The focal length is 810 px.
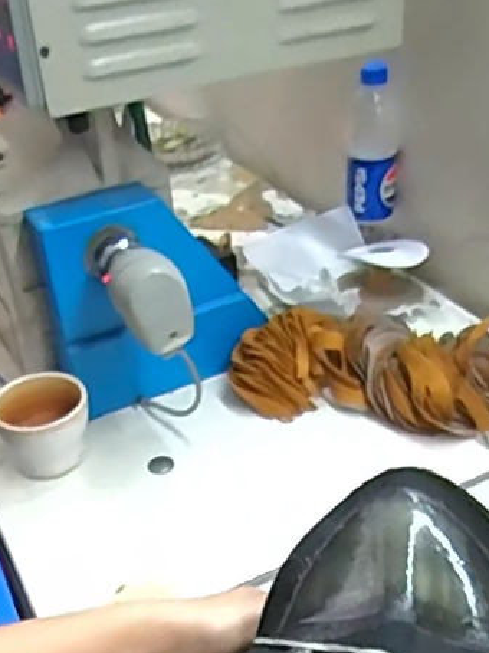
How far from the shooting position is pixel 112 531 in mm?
702

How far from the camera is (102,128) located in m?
0.696

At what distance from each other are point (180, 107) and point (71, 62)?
902 mm

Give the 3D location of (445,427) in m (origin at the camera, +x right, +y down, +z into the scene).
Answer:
(0.177, 0.090, 0.713)

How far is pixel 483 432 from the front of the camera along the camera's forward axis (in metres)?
0.711

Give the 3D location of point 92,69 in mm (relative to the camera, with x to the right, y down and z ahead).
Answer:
(-111, -187, 613)

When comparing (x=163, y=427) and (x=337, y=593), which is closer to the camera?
(x=337, y=593)

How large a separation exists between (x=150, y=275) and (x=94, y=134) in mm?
139

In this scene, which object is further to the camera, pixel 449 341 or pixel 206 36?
pixel 449 341

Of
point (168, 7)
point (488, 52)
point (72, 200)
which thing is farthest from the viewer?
point (488, 52)

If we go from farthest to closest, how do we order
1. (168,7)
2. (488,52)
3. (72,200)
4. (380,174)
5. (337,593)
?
(380,174), (488,52), (72,200), (168,7), (337,593)

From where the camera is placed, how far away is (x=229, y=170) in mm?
1246

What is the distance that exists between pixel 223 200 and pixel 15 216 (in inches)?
20.30

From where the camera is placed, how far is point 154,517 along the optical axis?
710 millimetres

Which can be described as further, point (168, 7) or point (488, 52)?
point (488, 52)

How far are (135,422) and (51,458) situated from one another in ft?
0.319

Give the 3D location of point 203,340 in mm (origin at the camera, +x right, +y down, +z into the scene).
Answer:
(-40, 14, 793)

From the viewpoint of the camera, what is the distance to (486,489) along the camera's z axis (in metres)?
0.638

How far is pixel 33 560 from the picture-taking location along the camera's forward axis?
681 mm

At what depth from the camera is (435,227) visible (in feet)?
3.020

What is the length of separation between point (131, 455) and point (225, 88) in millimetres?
641

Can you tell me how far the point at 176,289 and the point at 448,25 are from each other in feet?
1.272

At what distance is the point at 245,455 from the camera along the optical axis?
0.741 metres
